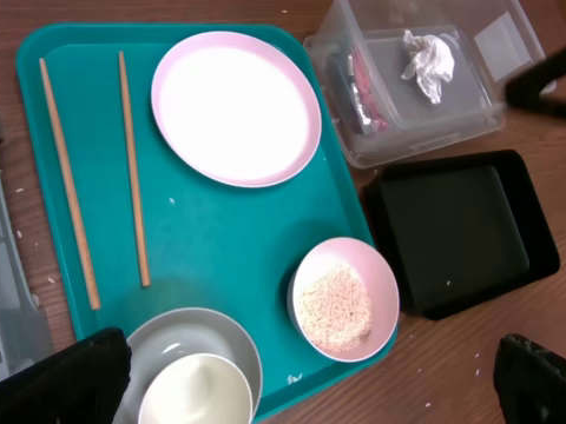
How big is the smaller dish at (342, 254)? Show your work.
True size ≈ 12.1 cm
Opposite edges: (304, 257), (387, 341)
Size in the image = √((387 − 304)² + (341 − 257)²) = 118 px
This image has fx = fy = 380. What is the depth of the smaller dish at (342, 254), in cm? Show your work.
Depth = focal length × true size / size in the image = 380 × 12.1 / 118 = 39.0 cm
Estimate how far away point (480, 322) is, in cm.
49.8
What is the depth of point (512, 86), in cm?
19.3
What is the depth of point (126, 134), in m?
0.373
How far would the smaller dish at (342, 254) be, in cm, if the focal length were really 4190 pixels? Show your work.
Depth = focal length × true size / size in the image = 4190 × 12.1 / 118 = 429.7 cm
